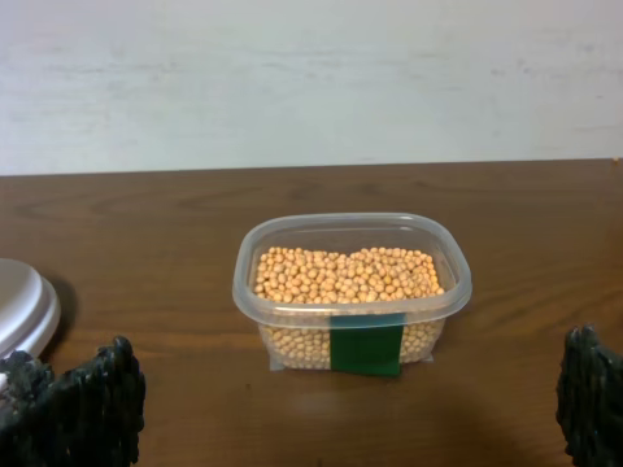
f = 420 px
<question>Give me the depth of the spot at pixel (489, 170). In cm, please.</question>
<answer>58.3 cm</answer>
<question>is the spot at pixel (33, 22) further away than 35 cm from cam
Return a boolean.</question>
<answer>true</answer>
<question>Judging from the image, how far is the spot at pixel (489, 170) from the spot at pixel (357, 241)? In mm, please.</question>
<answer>336 mm</answer>
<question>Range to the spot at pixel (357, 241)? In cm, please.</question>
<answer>34.5 cm</answer>
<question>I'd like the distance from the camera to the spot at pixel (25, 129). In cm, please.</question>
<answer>58.3 cm</answer>
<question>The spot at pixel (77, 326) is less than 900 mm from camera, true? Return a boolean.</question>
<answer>true</answer>
